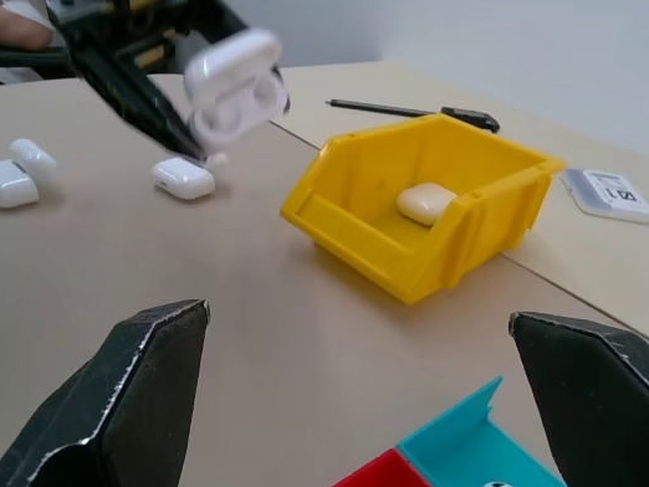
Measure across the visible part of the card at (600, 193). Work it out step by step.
Actual size ≈ 8.0 cm
Edge pixels: (567, 187), (648, 202)
Apparent size = sqrt((648 - 567)^2 + (202 - 187)^2) = 82 px
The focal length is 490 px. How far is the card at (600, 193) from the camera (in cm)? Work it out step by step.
Depth = focal length * actual size / apparent size = 490 * 8.0 / 82 = 47.8 cm
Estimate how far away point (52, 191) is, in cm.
38.7
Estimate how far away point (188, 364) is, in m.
0.086
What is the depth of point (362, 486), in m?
0.182
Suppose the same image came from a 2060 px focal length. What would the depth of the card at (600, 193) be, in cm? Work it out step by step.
Depth = focal length * actual size / apparent size = 2060 * 8.0 / 82 = 201.0 cm
